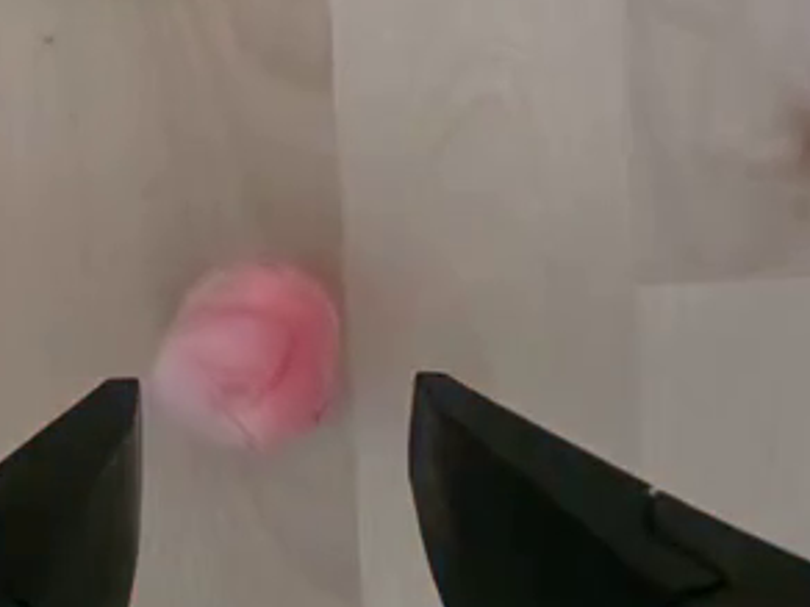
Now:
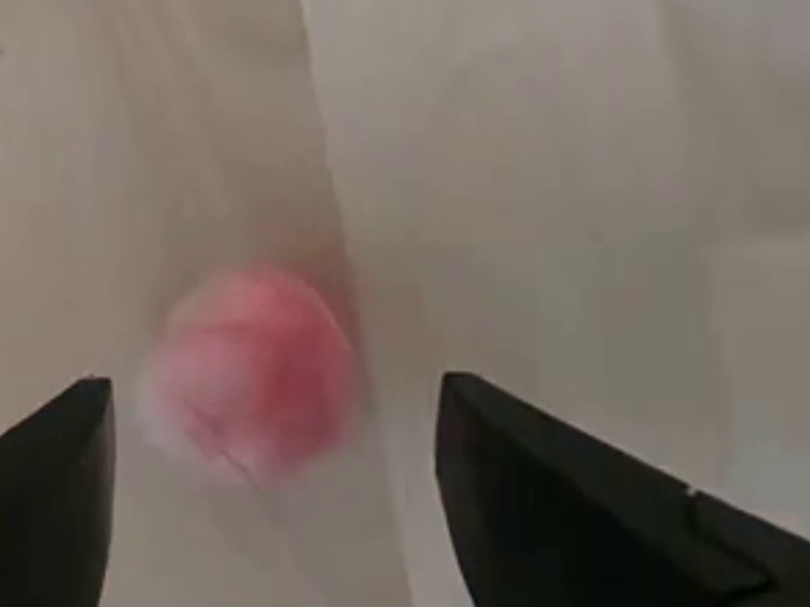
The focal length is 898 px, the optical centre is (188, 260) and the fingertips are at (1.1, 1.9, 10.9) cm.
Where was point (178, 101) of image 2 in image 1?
[211, 108]
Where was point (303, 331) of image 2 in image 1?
[308, 318]
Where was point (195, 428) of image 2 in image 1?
[210, 390]
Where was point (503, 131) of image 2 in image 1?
[487, 168]
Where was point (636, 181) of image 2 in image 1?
[589, 223]
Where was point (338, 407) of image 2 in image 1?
[328, 388]
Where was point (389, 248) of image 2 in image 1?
[381, 254]
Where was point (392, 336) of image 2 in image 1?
[374, 330]
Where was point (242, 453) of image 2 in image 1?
[246, 418]
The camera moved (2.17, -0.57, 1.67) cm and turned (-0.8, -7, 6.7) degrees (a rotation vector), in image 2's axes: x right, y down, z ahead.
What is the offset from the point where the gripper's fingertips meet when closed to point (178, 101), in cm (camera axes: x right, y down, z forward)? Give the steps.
Match in image 1: (211, 108)
Lens distortion: small
Without the rotation = (211, 108) rotated by (0.8, 7, -6.7) degrees = (303, 85)
Disparity in x = 303 − 178 = 125 px
Pixels from centre = 303 − 188 = 115 px
Depth = (focal length × move right − pixels from centre × move ahead) / disparity = (898 × 2.17 − 115 × 1.67) / 125 = (1948.66 − 192.05) / 125 = 1756.61 / 125 = 14.1 cm
Right of the camera = (x − centre x) × depth / focal length = (178 − 188) × 14.1 / 898 = -0.2 cm
Down from the camera = (y − centre y) × depth / focal length = (101 − 260) × 14.1 / 898 = -2.5 cm
Offset = (right, down, depth) − fingertips = (-0.2, -2.5, 14.1) − (1.1, 1.9, 10.9) = (-1.3, -4.4, 3.2) cm
Would the fingertips close on that exact spot? no
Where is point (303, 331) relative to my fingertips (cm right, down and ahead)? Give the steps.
Match in image 1: (308, 318)
Lens distortion: small
Without the rotation = (308, 318) rotated by (0.8, 7, -6.7) degrees = (427, 285)
Disparity in x = 427 − 303 = 124 px
Pixels from centre = 427 − 188 = 239 px
Depth = (focal length × move right − pixels from centre × move ahead) / disparity = (898 × 2.17 − 239 × 1.67) / 124 = (1948.66 − 399.13) / 124 = 1549.53 / 124 = 12.5 cm
Right of the camera = (x − centre x) × depth / focal length = (303 − 188) × 12.5 / 898 = 1.6 cm
Down from the camera = (y − centre y) × depth / focal length = (331 − 260) × 12.5 / 898 = 1.0 cm
Offset = (right, down, depth) − fingertips = (1.6, 1.0, 12.5) − (1.1, 1.9, 10.9) = (0.5, -0.9, 1.6) cm
Would the fingertips close on that exact spot? no
